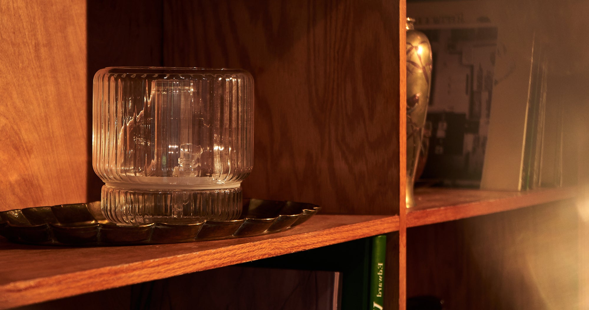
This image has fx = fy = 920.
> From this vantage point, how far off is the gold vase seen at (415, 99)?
1245 millimetres
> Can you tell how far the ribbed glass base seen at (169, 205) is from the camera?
921 millimetres
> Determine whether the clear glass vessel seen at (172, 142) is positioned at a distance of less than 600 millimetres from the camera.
No
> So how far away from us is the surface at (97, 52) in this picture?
1167 millimetres
